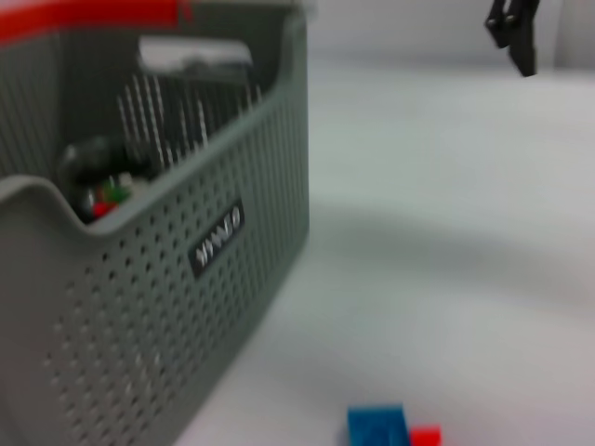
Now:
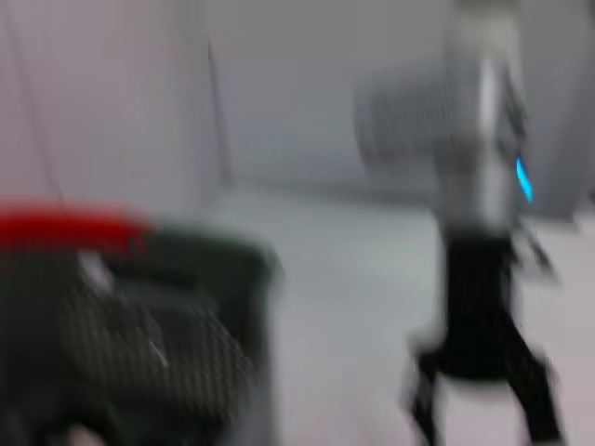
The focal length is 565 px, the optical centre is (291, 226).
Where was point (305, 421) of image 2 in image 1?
[344, 200]
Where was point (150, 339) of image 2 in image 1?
[192, 103]
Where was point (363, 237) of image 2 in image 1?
[419, 68]
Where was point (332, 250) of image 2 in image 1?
[386, 79]
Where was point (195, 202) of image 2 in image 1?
hidden
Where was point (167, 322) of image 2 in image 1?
[207, 83]
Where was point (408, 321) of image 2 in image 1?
[458, 129]
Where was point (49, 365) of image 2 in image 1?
[104, 135]
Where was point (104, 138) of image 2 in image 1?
out of view
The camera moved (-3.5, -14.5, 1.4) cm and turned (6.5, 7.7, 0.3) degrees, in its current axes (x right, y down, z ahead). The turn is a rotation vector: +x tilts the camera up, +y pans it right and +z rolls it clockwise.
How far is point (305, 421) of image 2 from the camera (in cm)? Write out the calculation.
Same point in image 1: (344, 200)
Lens distortion: small
Without the rotation = (344, 200) rotated by (-6.5, -7.7, -0.3) degrees = (268, 264)
Parallax in y = 264 - 421 = -157 px
Pixels from centre = 264 - 226 = 38 px
Depth = (focal length * move down - pixels from centre * move ahead) / parallax = (565 * (-14.5) - 38 * 1.4) / (-157) = (-8192.5 - 53.2) / (-157) = -8245.7 / (-157) = 52.5 cm
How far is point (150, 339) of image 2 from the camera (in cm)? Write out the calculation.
Same point in image 1: (192, 103)
Lens distortion: small
Without the rotation = (192, 103) rotated by (-6.5, -7.7, -0.3) degrees = (113, 167)
Parallax in y = 167 - 339 = -172 px
Pixels from centre = 167 - 226 = -59 px
Depth = (focal length * move down - pixels from centre * move ahead) / parallax = (565 * (-14.5) - (-59) * 1.4) / (-172) = (-8192.5 - (-82.6)) / (-172) = -8109.9 / (-172) = 47.2 cm
